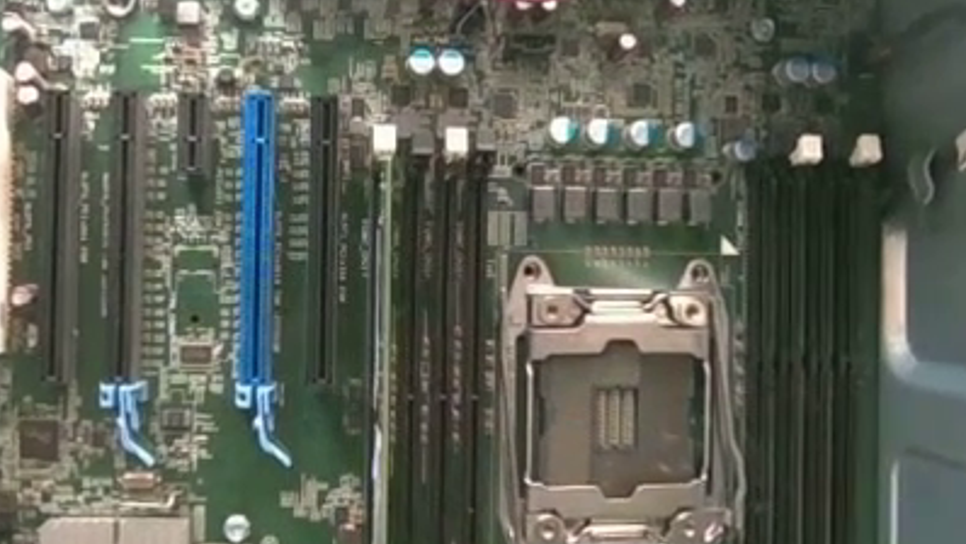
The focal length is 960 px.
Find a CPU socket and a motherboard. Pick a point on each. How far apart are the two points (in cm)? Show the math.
CPU socket: pixel (612, 469), depth ~ 31.1 cm
Motherboard: pixel (309, 282), depth ~ 30.5 cm
Difference across the image ~ 11.6 cm
Depth difference = 31.1 - 30.5 = 0.6 cm
Straight-line distance = sqrt(difference across the image**2 + depth difference**2) = sqrt(11.6**2 + 0.6**2) = 11.6 cm
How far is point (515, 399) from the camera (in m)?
0.31
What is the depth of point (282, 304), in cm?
30.6
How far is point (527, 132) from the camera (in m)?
0.31
